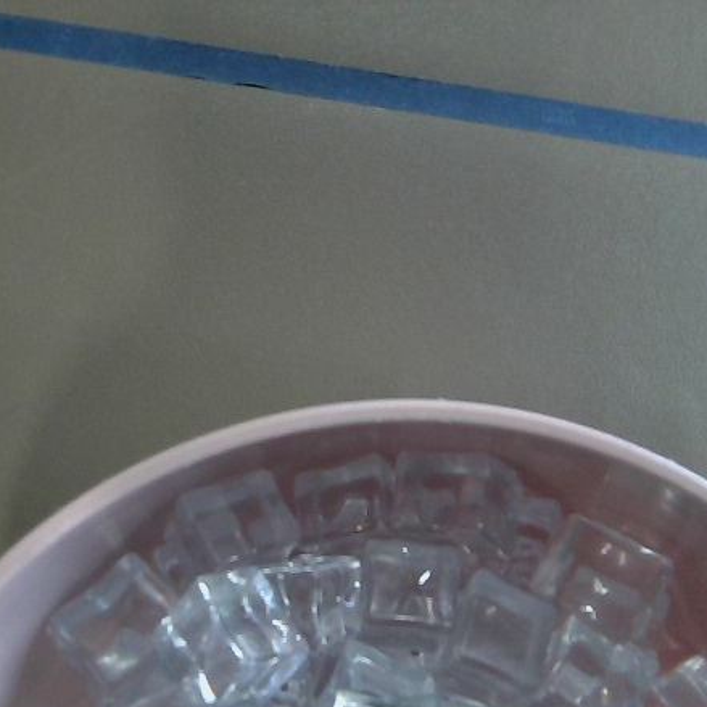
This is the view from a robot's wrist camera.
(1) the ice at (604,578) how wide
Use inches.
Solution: The ice at (604,578): about 1.2 inches.
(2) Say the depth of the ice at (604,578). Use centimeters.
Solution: It's 16.7 centimeters away.
